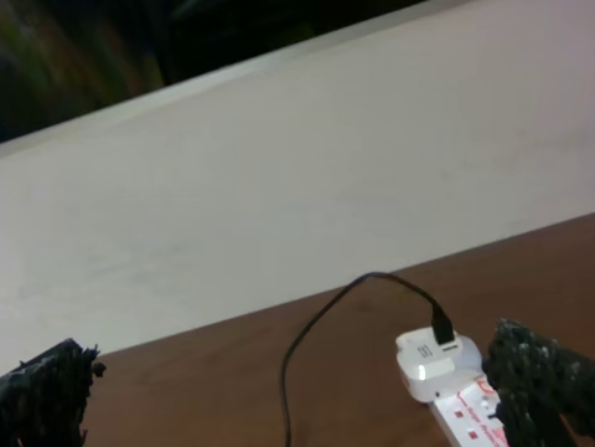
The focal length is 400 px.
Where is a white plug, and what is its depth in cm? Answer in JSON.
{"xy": [439, 366], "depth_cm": 33.6}
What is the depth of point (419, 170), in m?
0.606
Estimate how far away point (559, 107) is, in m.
0.587
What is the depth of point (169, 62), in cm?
60.2
